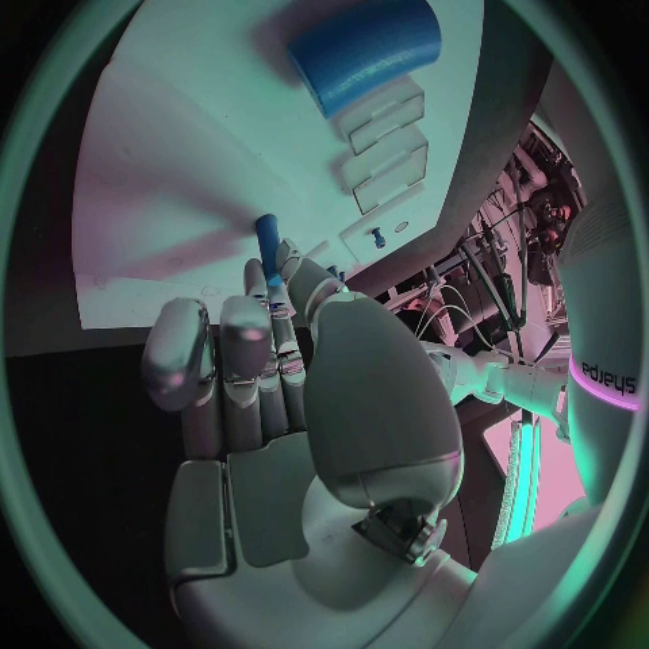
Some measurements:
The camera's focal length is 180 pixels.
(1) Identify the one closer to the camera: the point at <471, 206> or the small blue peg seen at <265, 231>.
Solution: The small blue peg seen at <265, 231>.
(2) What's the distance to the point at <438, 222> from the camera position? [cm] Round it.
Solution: Approximately 29 cm.
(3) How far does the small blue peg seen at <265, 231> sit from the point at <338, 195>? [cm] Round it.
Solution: Approximately 7 cm.
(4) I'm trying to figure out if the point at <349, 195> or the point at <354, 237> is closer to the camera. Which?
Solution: The point at <349, 195>.
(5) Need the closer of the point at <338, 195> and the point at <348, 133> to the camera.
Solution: The point at <348, 133>.
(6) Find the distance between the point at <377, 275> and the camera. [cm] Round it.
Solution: Approximately 45 cm.
